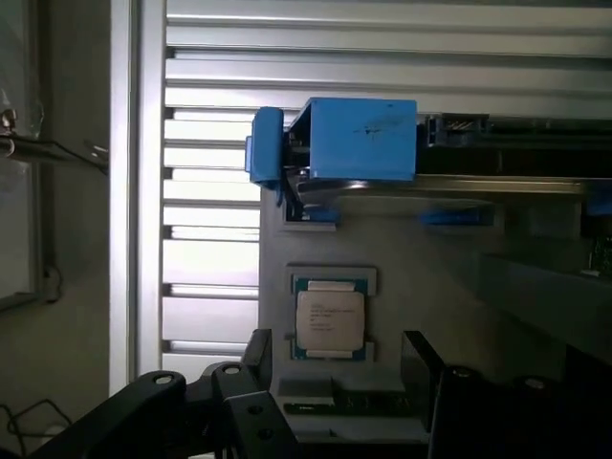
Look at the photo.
### Depth to the cpu located at x=330, y=320, please. Say it as you would aloud.
Twenty-four centimetres

### Give me the depth of pixel x=100, y=317. Say it as you would aloud.
One hundred nine centimetres

### What is the Euclidean distance between pixel x=172, y=209 and pixel x=18, y=101? Say it as you would aloud.
Ninety-seven centimetres

